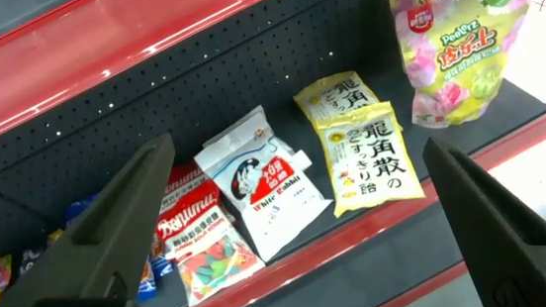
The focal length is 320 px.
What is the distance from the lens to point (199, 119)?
24.50 inches

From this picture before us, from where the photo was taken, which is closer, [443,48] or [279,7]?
[443,48]

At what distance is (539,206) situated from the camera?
83.7 centimetres

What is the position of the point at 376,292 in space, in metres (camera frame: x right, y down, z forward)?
(0.252, 0.340, 0.784)

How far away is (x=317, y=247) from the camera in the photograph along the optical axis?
499 mm

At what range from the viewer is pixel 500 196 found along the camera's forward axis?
98 mm

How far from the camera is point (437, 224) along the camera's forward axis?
83.4 cm

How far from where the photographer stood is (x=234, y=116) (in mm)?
649

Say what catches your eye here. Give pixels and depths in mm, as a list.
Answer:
- bags [257, 180]: 532 mm

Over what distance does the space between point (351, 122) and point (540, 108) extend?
11.59 inches

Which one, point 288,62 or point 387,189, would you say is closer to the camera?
point 387,189

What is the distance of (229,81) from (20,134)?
0.340m

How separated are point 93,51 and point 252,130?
1.355 feet

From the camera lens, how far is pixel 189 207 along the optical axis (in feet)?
1.748

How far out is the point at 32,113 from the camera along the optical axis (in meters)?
0.179

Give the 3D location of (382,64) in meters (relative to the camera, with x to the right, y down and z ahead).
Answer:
(0.220, -0.177, 0.658)

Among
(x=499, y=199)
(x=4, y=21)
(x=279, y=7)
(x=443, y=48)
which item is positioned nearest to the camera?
(x=499, y=199)

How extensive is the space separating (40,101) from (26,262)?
0.599 metres
